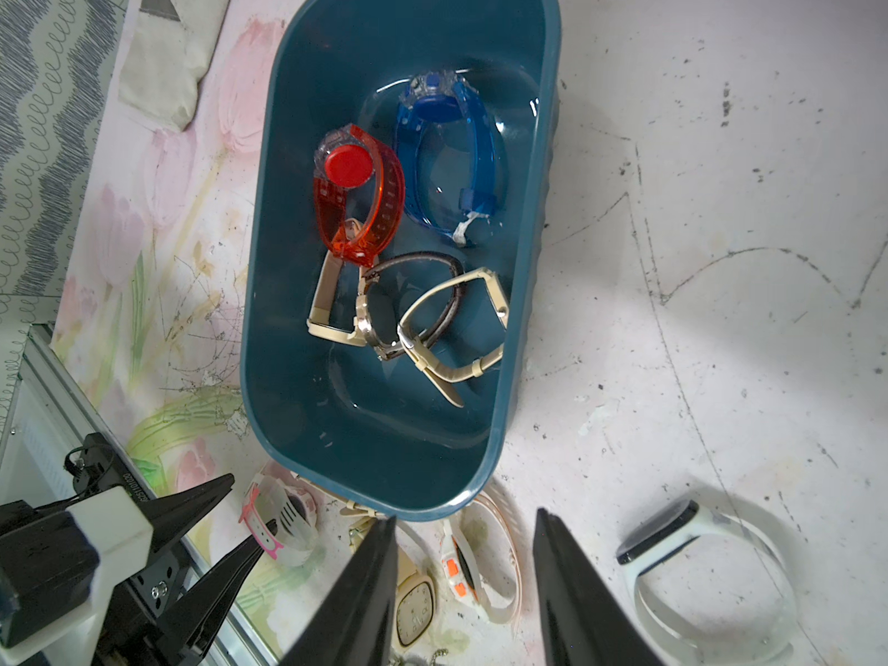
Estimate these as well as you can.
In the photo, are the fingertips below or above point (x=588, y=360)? below
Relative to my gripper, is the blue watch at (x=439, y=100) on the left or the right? left
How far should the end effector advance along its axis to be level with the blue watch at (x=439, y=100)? 6.7 inches
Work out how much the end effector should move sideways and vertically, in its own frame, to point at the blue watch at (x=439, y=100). left: 0.6 inches, then up: 3.9 inches
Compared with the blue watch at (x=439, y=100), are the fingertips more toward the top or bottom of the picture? bottom
